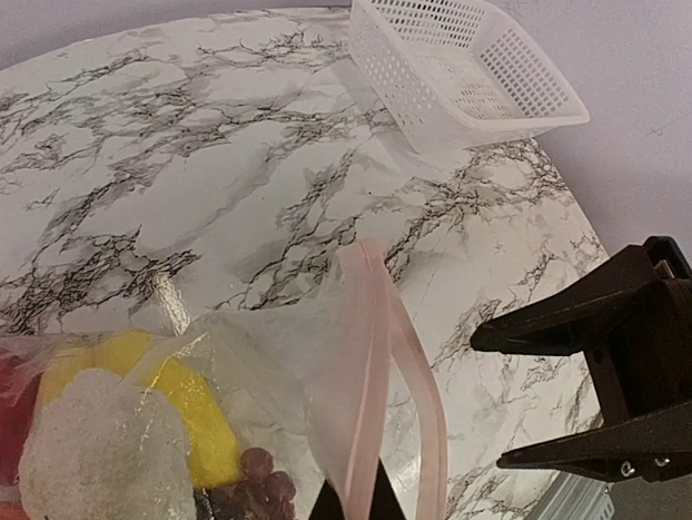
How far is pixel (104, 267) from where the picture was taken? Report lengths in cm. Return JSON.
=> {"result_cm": 25}
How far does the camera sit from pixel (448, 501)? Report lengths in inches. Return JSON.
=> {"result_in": 11}
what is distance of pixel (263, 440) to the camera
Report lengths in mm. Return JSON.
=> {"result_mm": 250}
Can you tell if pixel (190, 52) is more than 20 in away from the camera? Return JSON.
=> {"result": false}
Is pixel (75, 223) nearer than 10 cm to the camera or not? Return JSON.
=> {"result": false}
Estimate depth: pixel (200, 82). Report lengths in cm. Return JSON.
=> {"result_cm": 35}
